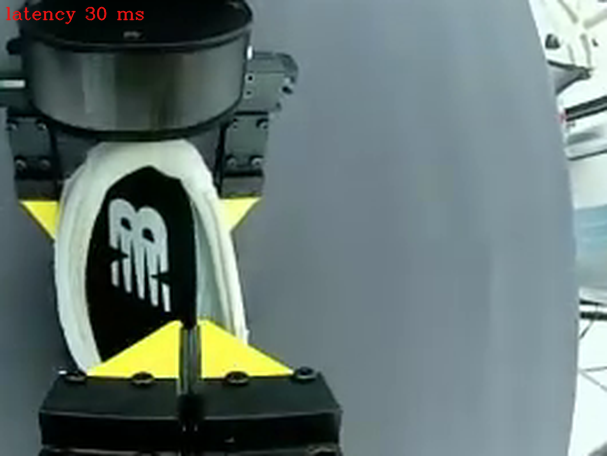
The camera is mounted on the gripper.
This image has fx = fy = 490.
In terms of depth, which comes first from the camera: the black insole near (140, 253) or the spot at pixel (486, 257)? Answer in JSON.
{"value": "black insole near (140, 253)"}

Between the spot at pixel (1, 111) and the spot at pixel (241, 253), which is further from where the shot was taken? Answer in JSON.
{"value": "spot at pixel (241, 253)"}

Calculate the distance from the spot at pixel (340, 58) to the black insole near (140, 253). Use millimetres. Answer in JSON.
{"value_mm": 200}

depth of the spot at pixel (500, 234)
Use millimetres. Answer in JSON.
{"value_mm": 395}

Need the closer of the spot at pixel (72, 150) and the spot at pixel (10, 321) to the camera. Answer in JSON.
{"value": "spot at pixel (72, 150)"}

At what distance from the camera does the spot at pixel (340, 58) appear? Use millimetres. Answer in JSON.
{"value_mm": 334}

